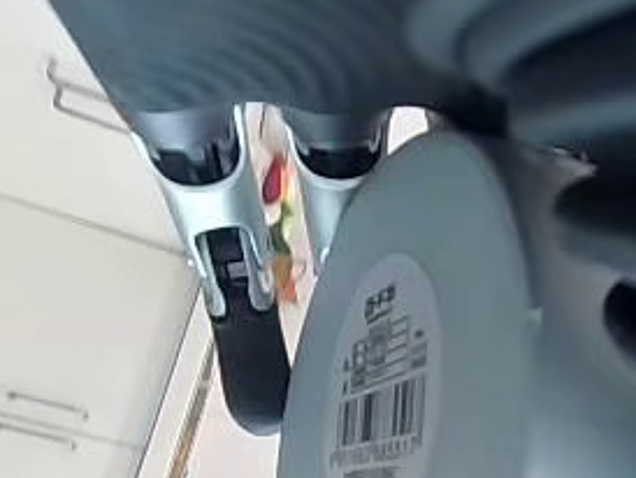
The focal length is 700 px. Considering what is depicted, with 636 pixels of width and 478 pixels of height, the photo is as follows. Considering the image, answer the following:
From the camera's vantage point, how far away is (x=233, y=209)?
14.4 cm

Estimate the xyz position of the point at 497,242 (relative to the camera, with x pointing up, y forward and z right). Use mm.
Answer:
(0, 78, 20)

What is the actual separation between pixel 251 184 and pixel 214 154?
15 millimetres

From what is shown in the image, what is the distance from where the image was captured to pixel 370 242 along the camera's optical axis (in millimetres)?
112

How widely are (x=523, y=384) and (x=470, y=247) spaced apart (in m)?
0.020

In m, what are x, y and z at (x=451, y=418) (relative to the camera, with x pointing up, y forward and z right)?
(-0.020, 0.079, 0.015)

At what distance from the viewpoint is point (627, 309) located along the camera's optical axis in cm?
6.4

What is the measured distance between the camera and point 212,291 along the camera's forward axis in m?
0.155

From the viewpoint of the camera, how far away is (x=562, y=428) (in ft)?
0.217

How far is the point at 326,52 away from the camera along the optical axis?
86mm

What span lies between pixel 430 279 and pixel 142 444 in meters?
1.308

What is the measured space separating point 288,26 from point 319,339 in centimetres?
5.7

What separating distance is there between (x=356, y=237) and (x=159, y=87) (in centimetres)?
3.6

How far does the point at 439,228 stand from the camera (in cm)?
9.1

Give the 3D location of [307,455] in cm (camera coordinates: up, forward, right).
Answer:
(-3.6, 11.6, -0.2)

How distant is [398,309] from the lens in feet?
0.319

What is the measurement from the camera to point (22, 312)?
4.465 ft

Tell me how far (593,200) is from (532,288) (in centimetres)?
1.3
